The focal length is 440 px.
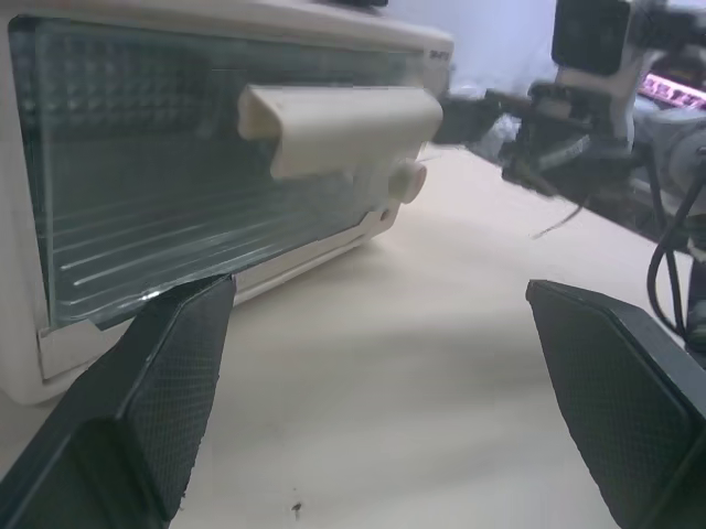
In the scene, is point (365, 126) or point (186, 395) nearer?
point (186, 395)

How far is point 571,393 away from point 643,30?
229mm

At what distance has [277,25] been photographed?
0.572ft

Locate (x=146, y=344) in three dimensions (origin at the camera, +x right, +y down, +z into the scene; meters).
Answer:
(-0.031, 0.012, 0.066)

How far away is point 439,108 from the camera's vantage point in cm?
22.9

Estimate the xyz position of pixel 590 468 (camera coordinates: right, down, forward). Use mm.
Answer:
(42, 36, 75)

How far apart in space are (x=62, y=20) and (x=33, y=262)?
0.075m

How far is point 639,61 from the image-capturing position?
0.228m

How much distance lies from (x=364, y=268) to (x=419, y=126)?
6.16 inches

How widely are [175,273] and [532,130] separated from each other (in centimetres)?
22.0

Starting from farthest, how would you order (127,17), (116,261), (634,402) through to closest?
(116,261) > (127,17) > (634,402)

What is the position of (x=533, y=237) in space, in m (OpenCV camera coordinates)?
(0.202, -0.032, 0.486)

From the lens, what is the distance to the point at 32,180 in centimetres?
13.6

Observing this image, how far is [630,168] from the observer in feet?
0.863

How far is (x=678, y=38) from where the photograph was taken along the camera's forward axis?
0.216 metres

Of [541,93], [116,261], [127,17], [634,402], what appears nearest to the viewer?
[634,402]

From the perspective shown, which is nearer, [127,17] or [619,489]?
[619,489]

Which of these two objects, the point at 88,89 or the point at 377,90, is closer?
the point at 88,89

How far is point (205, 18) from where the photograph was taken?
0.489ft

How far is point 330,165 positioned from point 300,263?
0.400 feet

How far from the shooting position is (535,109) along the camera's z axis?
0.257 meters

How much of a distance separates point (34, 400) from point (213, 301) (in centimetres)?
13.9

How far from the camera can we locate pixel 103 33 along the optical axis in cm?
13.0
